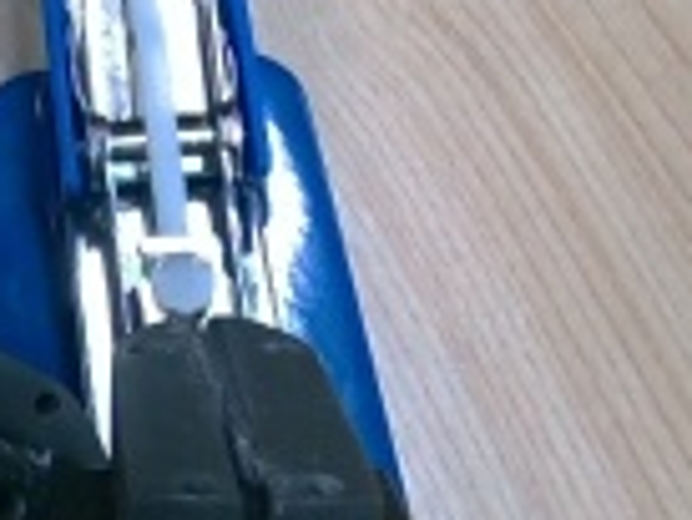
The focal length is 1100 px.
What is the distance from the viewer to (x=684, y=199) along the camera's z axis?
0.593 ft

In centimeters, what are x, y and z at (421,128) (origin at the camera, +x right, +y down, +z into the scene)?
(1.0, -2.0, 17.7)

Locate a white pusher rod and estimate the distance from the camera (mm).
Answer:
(154, 22), 138 mm

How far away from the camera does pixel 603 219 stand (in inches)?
6.96

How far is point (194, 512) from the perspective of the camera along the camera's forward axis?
0.262ft

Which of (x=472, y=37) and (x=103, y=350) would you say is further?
(x=472, y=37)

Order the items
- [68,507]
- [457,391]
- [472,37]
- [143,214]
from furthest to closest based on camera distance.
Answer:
[472,37]
[457,391]
[143,214]
[68,507]

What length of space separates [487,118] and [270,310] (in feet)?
0.20

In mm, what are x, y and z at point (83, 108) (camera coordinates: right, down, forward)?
(-32, -18, 132)

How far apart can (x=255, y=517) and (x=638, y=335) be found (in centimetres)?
10.2

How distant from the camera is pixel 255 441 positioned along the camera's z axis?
0.09 m

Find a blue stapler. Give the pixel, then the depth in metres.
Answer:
(27, 184), 0.148 metres

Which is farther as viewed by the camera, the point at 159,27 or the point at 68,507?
the point at 159,27

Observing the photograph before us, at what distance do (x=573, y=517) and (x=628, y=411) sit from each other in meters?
0.02

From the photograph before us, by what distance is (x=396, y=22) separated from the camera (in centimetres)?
18.3

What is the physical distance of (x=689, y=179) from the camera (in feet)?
0.60

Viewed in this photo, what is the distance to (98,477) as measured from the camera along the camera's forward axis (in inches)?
3.63

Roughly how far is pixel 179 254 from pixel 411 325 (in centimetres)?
4.8

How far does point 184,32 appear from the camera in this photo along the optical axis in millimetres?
138
